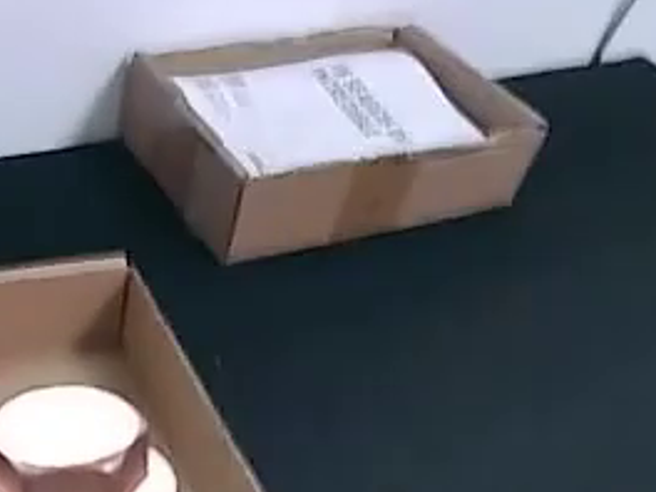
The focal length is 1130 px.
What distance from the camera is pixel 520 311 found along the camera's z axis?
60.3cm

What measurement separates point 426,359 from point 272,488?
12.6 cm

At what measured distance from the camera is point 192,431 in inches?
16.41

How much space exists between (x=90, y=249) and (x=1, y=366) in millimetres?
106

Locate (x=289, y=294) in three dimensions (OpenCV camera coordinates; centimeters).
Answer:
(-1.8, 2.3, 55.3)

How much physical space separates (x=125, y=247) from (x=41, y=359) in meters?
0.11

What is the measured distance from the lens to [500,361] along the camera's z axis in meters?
0.56

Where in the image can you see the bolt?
[63, 478]

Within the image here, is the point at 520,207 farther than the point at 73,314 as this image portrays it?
Yes

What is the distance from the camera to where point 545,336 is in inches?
23.23

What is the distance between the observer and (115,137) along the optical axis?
608 mm

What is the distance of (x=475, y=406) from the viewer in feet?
1.73

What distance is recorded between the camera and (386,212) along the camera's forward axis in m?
0.61

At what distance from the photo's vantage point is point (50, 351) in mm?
449

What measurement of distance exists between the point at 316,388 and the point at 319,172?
110mm

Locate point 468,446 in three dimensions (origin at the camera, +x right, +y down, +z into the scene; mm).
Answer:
(61, 88, 505)

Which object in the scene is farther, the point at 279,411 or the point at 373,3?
the point at 373,3
